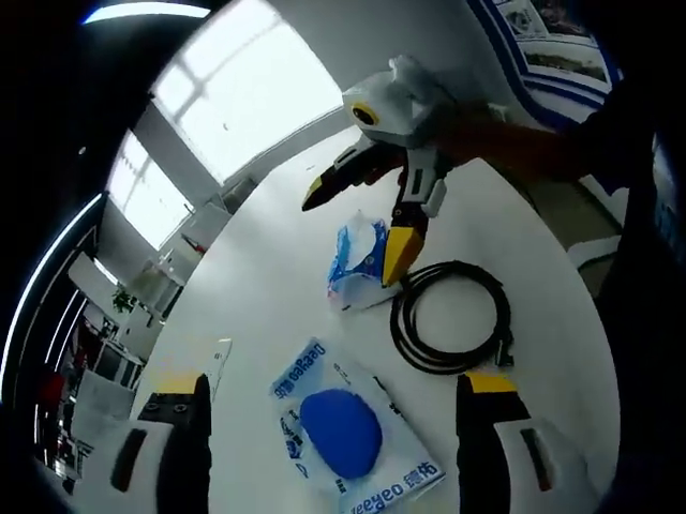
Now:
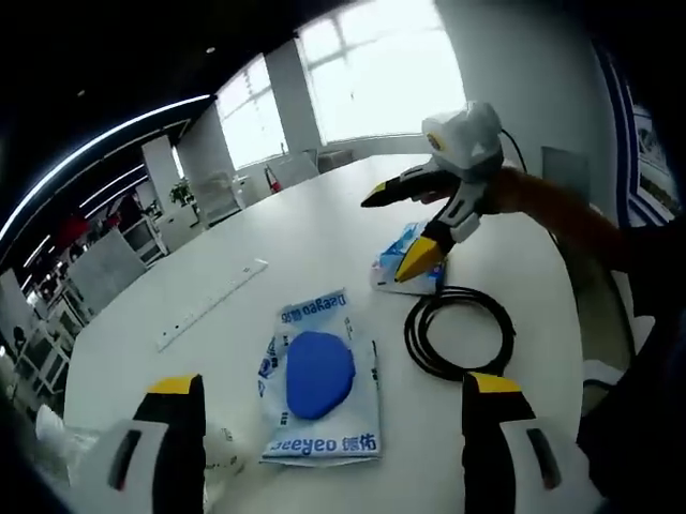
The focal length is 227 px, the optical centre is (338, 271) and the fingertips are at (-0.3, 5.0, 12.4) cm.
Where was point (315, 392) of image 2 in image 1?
[353, 450]
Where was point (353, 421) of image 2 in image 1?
[401, 458]
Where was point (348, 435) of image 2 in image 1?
[405, 472]
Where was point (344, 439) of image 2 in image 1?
[405, 478]
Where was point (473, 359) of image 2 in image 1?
[476, 336]
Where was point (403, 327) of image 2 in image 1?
[392, 341]
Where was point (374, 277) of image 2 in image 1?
[335, 306]
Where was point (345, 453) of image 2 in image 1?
[413, 489]
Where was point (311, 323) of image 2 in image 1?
[306, 387]
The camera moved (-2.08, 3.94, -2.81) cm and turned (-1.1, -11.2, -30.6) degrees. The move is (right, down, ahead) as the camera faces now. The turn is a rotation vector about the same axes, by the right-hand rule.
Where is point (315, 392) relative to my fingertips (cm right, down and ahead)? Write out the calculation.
Same point in image 1: (353, 450)
Lens distortion: too large to triangulate
Depth ≈ 19.7 cm
Right of the camera ≈ -2.2 cm
Down from the camera ≈ 11.7 cm
Offset = (right, down, depth) − fingertips = (-2.2, 11.7, 19.7) − (-0.3, 5.0, 12.4) = (-1.9, 6.7, 7.3) cm
Would the fingertips close on that exact spot? no
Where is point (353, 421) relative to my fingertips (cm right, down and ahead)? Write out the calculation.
Same point in image 1: (401, 458)
Lens distortion: too large to triangulate
Depth ≈ 16.7 cm
Right of the camera ≈ 1.3 cm
Down from the camera ≈ 13.1 cm
Offset = (right, down, depth) − fingertips = (1.3, 13.1, 16.7) − (-0.3, 5.0, 12.4) = (1.6, 8.1, 4.3) cm
Would the fingertips close on that exact spot? no
